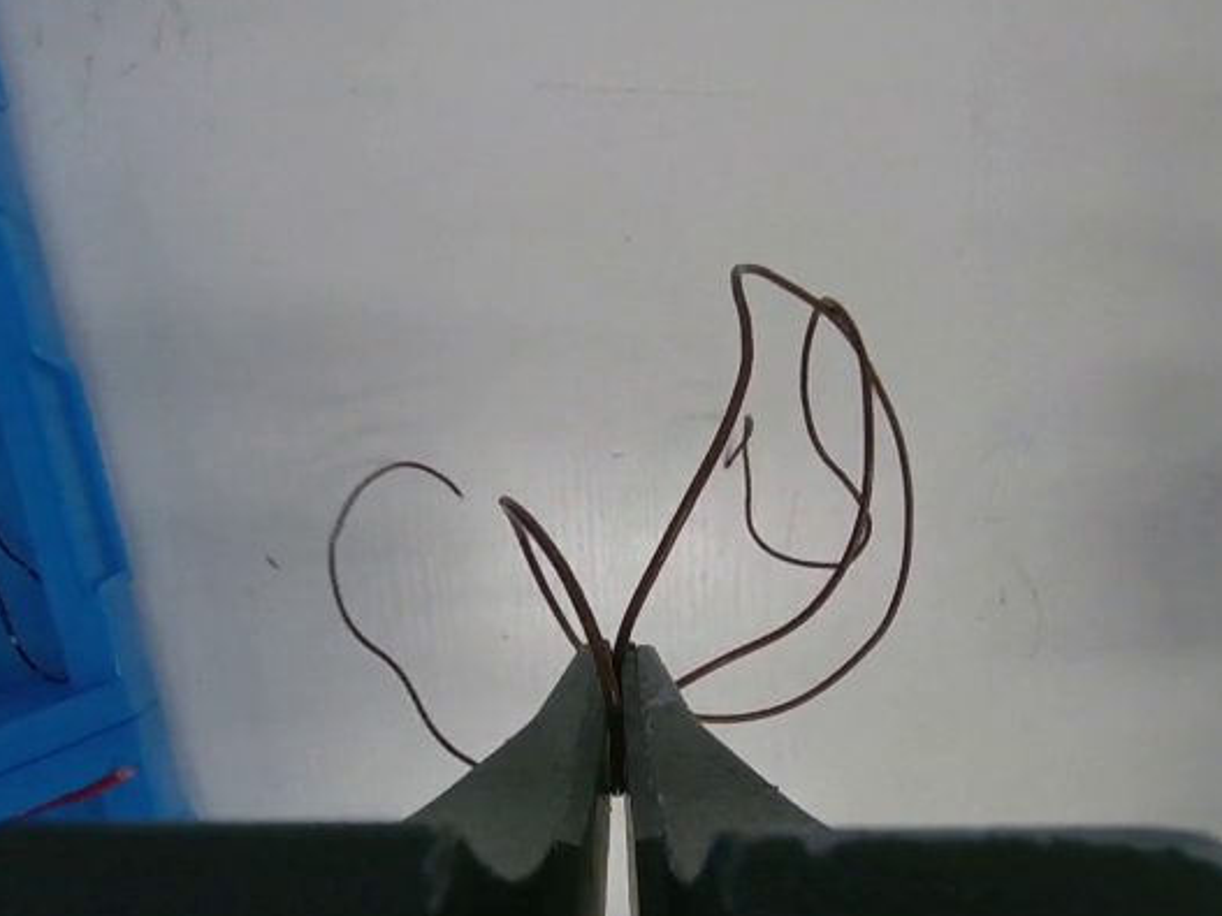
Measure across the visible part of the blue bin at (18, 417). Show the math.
Actual size ≈ 15.6 cm
Edge pixels: (18, 228), (18, 766)
Size in the image = 766 - 228 = 538 px
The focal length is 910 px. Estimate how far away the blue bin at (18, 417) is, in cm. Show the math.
Distance = focal length × actual size / size in the image = 910 × 15.6 / 538 = 26.4 cm
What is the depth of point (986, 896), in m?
0.032
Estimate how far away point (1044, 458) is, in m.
0.396
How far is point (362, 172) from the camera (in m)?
0.325
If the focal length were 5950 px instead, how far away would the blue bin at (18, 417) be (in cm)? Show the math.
Distance = focal length × actual size / size in the image = 5950 × 15.6 / 538 = 172.5 cm
